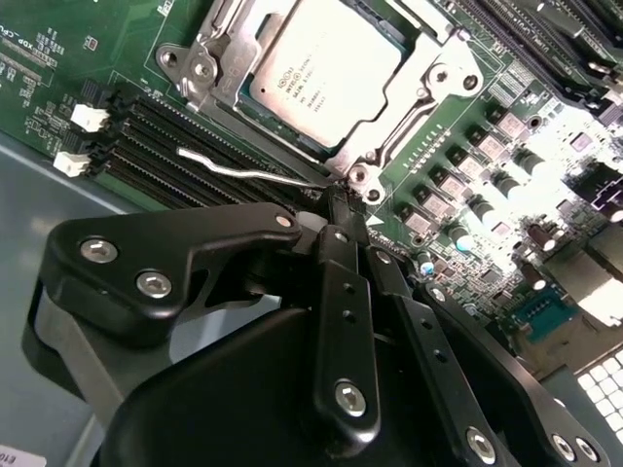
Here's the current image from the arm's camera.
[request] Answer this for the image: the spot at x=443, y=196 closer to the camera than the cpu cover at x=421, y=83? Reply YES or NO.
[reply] NO.
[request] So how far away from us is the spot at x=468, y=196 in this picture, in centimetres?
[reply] 16.5 cm.
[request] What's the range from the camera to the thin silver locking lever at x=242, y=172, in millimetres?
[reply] 157 mm.
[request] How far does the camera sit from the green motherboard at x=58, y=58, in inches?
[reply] 5.4 in.
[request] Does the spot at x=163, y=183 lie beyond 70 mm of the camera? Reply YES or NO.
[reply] YES.
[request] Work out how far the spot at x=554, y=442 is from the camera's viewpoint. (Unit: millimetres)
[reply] 76 mm.
